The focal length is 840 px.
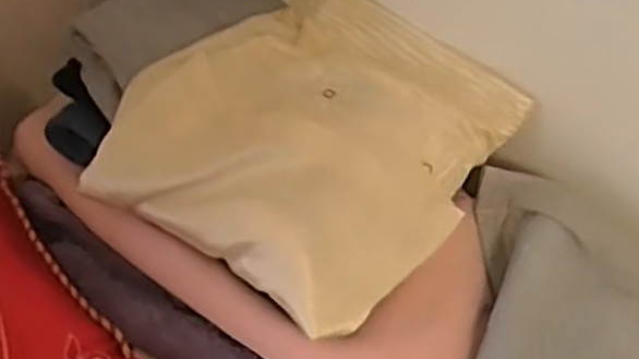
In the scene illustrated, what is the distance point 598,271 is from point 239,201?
0.857ft

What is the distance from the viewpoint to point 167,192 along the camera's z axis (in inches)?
23.04

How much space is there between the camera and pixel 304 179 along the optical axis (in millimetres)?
567

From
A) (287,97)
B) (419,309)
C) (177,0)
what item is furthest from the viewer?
(177,0)

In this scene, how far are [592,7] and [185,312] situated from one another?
0.458 m

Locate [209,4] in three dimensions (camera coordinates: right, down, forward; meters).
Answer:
(-0.093, -0.149, 0.709)

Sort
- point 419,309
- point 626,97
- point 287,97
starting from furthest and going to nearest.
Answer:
point 626,97 > point 287,97 > point 419,309

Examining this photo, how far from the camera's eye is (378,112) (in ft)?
1.993

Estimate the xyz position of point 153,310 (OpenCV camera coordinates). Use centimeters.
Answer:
(-12.7, 10.0, 63.5)

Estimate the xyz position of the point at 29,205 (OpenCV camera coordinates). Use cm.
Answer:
(-24.4, 2.2, 69.9)

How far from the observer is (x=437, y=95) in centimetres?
62.8

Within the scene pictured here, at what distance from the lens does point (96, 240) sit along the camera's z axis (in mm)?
664

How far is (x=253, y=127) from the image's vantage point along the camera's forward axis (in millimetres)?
604

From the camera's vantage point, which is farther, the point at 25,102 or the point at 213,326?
the point at 25,102

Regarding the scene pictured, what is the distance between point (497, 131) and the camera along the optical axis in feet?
2.087

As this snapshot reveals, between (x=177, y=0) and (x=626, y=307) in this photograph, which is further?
(x=177, y=0)

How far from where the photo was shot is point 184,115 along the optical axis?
1.998 ft

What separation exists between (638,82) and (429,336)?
361 millimetres

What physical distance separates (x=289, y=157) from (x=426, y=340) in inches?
6.10

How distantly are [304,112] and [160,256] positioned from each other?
0.503 feet

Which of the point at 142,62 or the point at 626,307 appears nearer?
the point at 626,307

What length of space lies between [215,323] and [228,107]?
6.22 inches

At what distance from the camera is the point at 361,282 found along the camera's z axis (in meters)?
0.546
